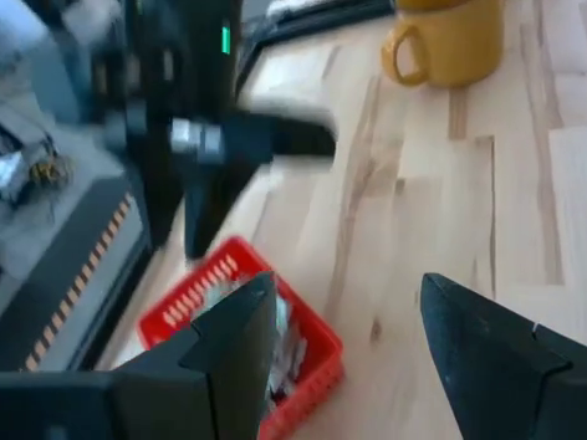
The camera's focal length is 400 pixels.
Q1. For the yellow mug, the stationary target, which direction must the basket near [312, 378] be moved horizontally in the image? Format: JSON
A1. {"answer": "right"}

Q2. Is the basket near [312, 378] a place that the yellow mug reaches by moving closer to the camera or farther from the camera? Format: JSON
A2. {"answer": "closer"}

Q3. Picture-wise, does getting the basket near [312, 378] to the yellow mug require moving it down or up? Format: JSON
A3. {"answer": "up"}

